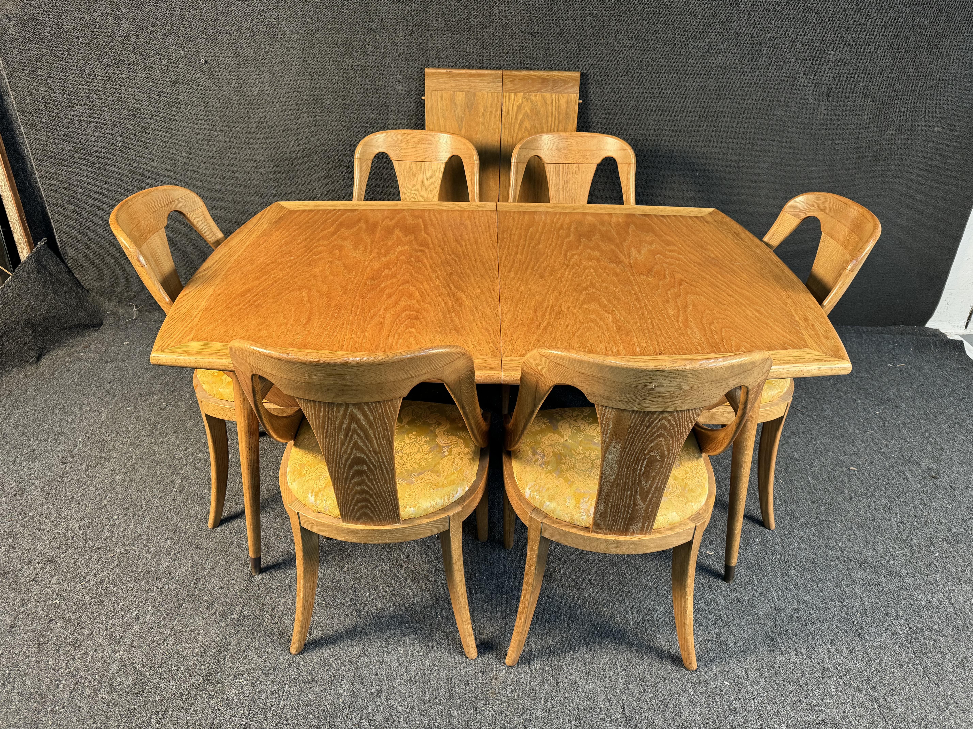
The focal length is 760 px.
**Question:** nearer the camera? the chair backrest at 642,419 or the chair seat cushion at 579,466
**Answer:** It's the chair backrest.

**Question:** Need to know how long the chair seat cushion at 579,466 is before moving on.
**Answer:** Roughly 0.46 m at its longest.

